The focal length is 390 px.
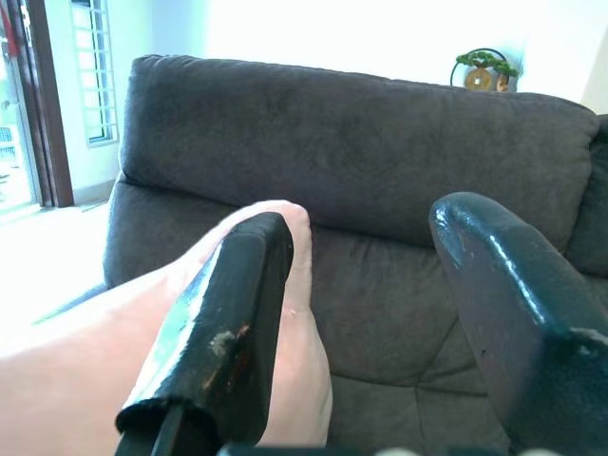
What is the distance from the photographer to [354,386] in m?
0.505

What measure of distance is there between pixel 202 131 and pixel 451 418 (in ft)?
1.669

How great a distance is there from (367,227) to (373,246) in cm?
2.8

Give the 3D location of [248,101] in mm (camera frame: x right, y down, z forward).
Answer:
(-70, -155, 515)

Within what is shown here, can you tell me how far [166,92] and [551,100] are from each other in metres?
0.525

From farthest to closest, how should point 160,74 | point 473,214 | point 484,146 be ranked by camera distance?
point 160,74 → point 484,146 → point 473,214

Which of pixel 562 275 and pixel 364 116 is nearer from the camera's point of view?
pixel 562 275

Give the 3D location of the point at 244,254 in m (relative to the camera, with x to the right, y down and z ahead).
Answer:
(-0.010, 0.007, 0.071)

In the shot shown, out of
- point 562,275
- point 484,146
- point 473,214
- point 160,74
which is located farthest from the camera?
point 160,74

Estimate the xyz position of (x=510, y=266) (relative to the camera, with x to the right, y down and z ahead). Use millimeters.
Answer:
(36, 9, 65)

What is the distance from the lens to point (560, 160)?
46.3cm

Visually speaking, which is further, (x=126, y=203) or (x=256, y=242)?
(x=126, y=203)

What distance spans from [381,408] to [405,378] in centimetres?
5.1

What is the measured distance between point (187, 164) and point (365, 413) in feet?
1.371

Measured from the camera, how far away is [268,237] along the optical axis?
7.6cm

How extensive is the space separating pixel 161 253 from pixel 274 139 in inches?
9.04

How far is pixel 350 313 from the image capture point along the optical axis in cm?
50.6

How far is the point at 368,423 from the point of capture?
498 millimetres

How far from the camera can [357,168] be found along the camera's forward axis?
0.489 metres

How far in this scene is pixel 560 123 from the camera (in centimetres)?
47.3

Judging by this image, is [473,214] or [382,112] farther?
[382,112]

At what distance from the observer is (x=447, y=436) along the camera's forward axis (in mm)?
491

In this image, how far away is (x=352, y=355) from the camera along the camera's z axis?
504 millimetres
